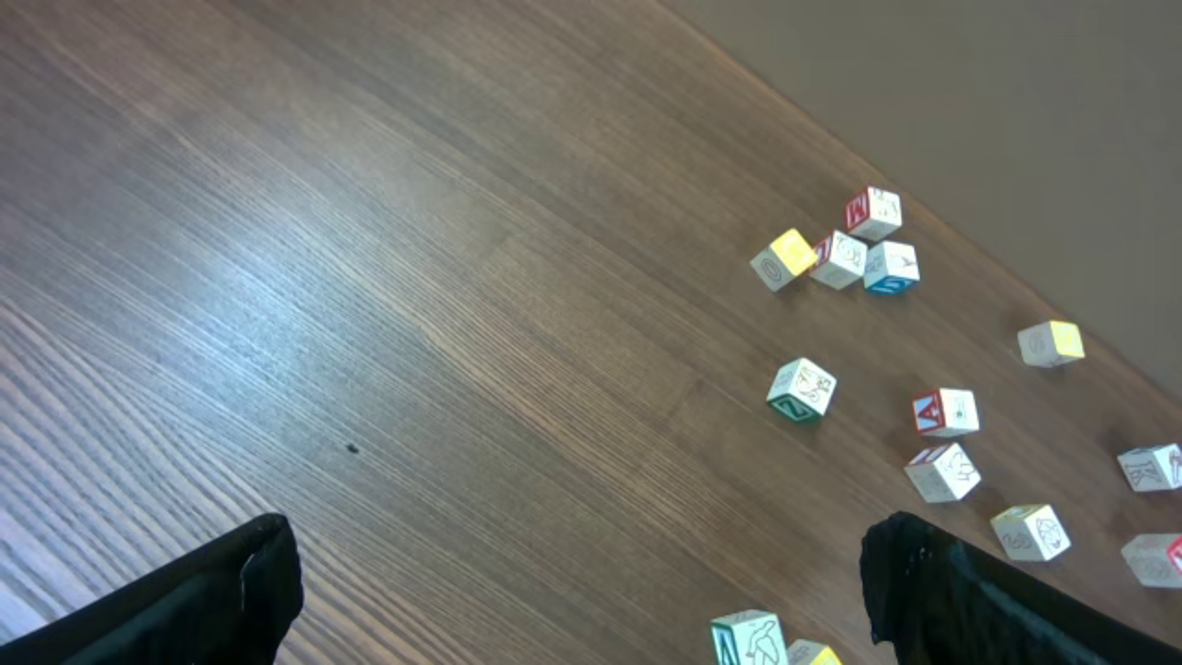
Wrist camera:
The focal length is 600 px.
(1) Considering the location of the white cube located at (1027, 527), what displacement along the camera's left/right, up/down and forward/back would the green-faced cube located at (806, 385) need to reach it?
Solution: right by 16 centimeters; down by 10 centimeters; forward by 1 centimeter
(2) As the image shows it, is the green-faced cube located at (806, 385) left or right of the pale wooden cube located at (1151, 553)?
Solution: left
(3) Is the green-faced cube located at (806, 385) less than 5 centimeters wide?
Solution: yes
(4) Which direction in the image, down or up, should the green-faced cube located at (806, 385) be moved toward the pale wooden cube located at (1151, 553)?
Solution: down
